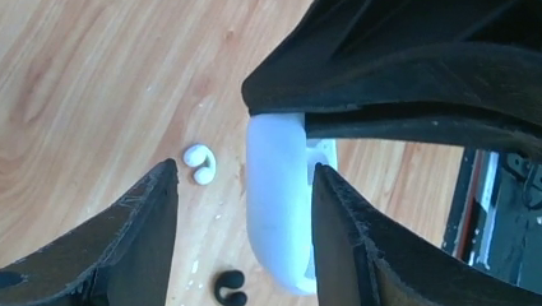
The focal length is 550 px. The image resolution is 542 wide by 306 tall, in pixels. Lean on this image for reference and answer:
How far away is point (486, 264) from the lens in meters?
0.54

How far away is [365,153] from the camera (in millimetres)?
483

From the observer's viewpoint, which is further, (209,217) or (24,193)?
(209,217)

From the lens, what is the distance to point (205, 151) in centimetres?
39.7

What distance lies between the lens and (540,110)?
105mm

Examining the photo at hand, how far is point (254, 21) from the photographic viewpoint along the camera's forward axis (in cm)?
44.6

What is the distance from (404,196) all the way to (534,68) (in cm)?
41.4

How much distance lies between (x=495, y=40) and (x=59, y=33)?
0.32 meters

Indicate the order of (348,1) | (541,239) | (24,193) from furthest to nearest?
(541,239)
(24,193)
(348,1)

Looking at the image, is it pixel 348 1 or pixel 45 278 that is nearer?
pixel 45 278

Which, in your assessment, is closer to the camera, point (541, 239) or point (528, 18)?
point (528, 18)

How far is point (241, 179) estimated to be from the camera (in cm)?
41.7

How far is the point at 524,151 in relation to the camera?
136mm

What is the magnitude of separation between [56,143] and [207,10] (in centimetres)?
15.6

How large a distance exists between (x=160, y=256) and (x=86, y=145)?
0.27 metres

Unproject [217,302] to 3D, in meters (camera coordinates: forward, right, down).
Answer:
(0.393, -0.038, 0.104)

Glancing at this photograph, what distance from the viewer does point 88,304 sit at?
0.218 ft

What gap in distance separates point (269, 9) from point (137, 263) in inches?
15.35

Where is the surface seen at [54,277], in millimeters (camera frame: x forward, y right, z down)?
(75, -29, 17)

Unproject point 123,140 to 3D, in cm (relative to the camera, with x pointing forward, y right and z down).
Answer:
(37.5, -10.2, -0.9)

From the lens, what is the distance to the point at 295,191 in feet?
0.56

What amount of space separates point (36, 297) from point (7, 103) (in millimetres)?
312

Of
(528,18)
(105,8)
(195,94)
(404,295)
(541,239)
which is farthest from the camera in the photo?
(541,239)
